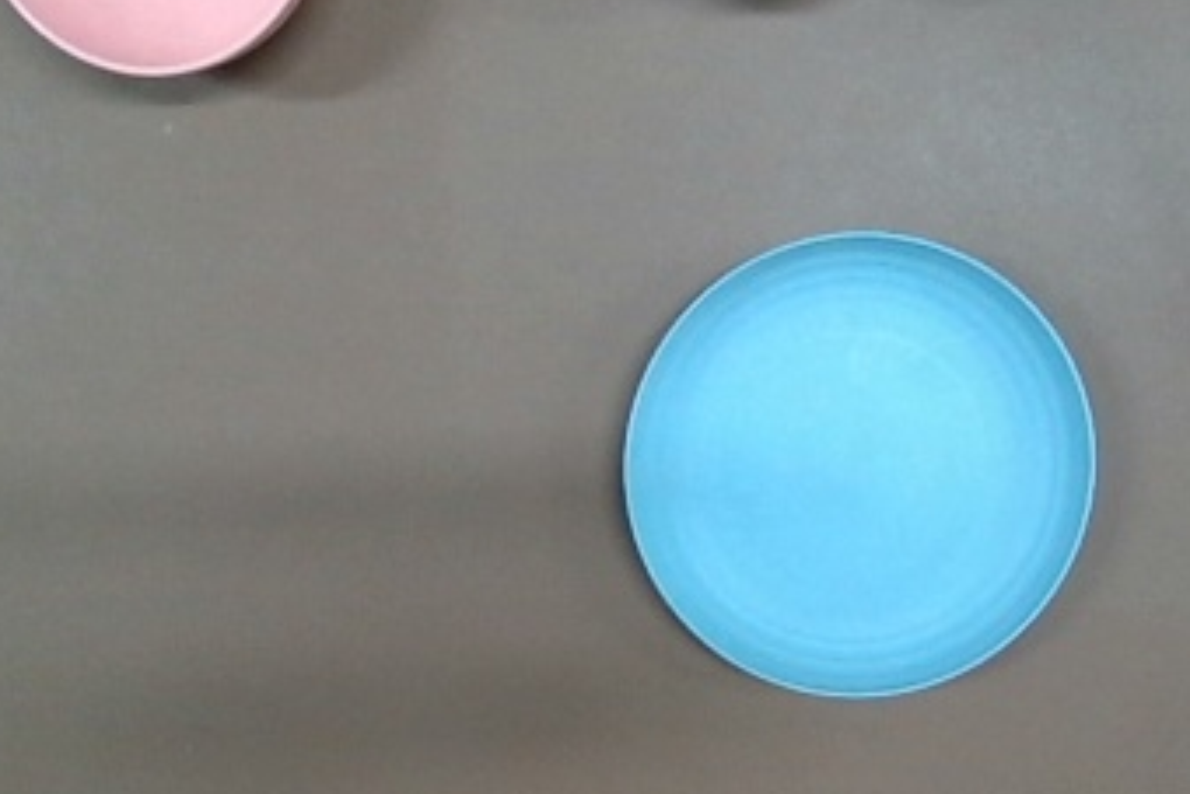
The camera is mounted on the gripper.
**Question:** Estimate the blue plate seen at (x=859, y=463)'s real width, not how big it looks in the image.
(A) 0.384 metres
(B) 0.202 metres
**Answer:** (B)

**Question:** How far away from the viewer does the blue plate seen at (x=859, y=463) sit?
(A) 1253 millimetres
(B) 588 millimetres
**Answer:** (B)

